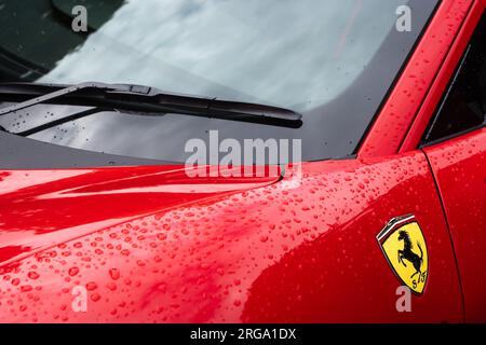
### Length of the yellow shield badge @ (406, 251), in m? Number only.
0.12

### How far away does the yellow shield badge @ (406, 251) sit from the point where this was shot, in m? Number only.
1.57

